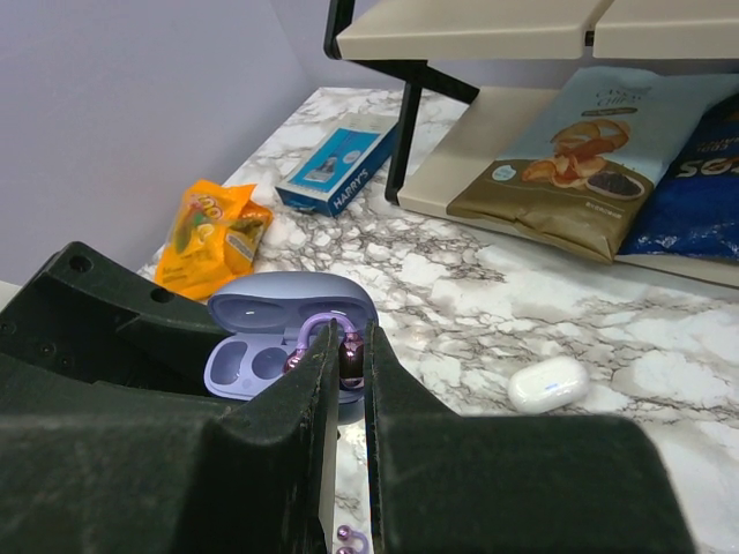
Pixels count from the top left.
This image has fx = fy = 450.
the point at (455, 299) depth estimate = 485 mm
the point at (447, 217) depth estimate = 550 mm
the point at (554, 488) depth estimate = 31 mm
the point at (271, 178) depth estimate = 761 mm
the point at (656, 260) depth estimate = 411 mm
